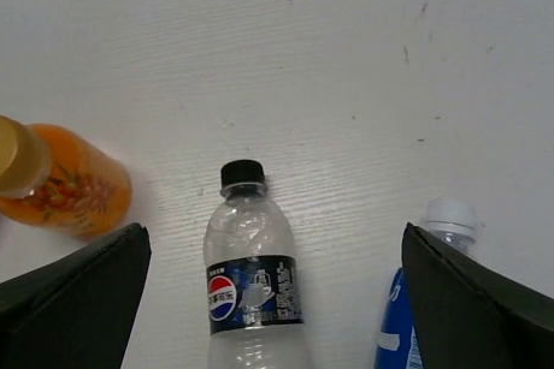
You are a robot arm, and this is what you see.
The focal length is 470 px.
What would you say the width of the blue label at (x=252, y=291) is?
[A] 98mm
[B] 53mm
[B] 53mm
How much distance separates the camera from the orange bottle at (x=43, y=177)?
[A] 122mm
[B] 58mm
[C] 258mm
[C] 258mm
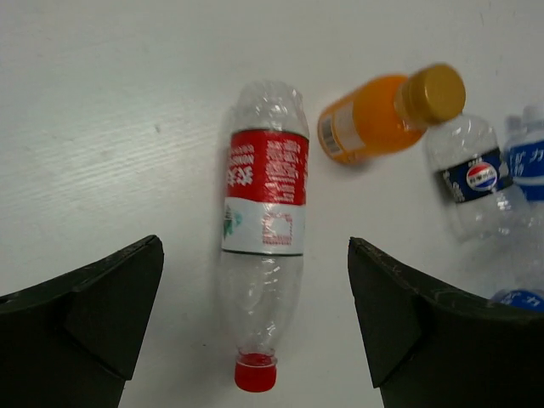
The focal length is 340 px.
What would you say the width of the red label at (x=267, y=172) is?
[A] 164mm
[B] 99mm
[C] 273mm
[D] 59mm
[D] 59mm
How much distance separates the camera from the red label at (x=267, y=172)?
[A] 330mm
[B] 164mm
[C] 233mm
[C] 233mm
